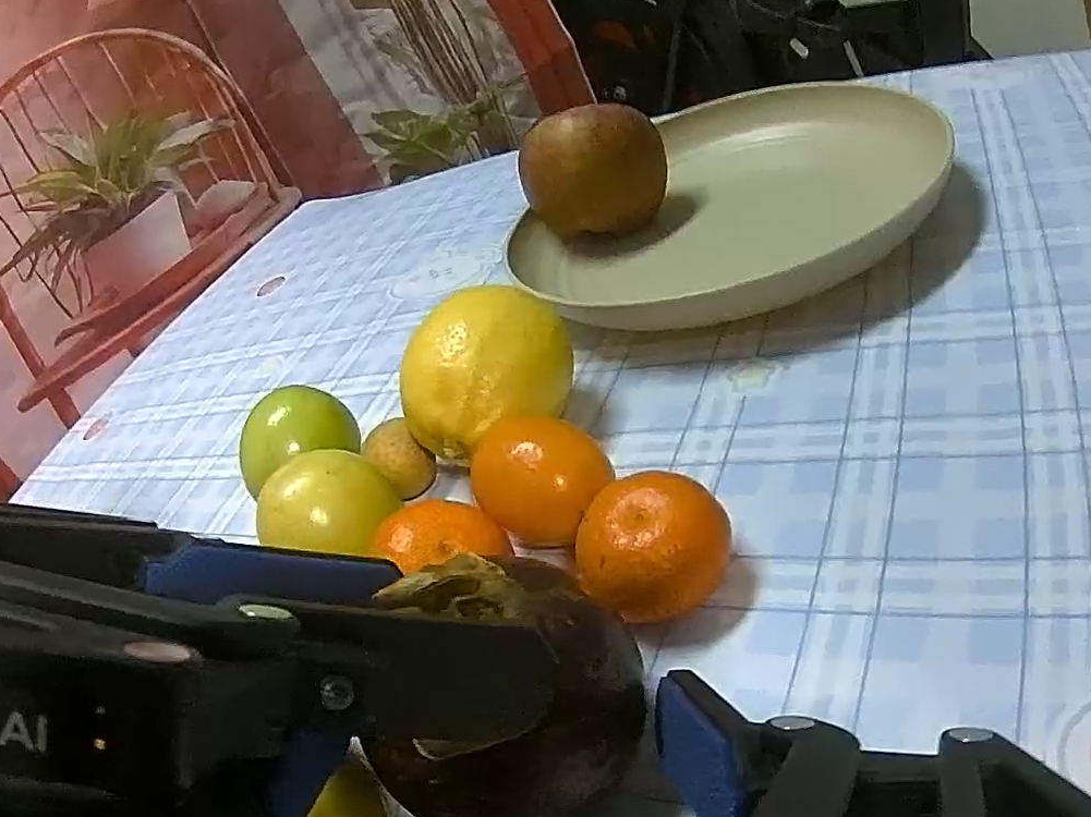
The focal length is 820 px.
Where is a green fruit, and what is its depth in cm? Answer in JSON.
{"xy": [292, 418], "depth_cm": 28.2}
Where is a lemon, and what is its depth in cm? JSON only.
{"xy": [493, 354], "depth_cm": 24.2}
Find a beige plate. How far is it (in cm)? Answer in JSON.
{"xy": [795, 186], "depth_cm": 31.3}
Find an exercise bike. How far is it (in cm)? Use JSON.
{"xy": [674, 20], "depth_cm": 100.1}
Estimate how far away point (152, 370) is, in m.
0.54
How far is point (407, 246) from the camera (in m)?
0.48
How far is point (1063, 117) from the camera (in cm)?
27.6
